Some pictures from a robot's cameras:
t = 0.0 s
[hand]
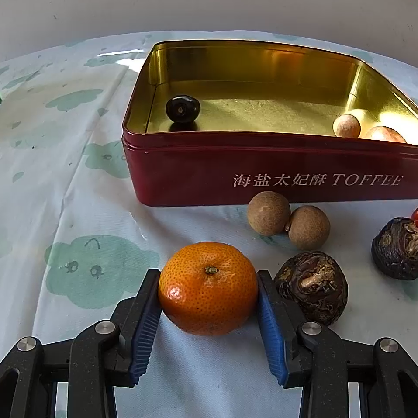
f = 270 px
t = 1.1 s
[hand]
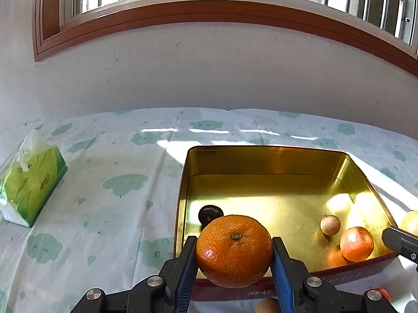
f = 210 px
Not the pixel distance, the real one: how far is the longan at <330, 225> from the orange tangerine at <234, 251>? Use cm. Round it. roughly 17 cm
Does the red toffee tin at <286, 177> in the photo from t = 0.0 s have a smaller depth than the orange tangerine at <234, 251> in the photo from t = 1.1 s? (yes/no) no
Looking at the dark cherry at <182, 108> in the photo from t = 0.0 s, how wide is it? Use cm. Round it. roughly 3 cm
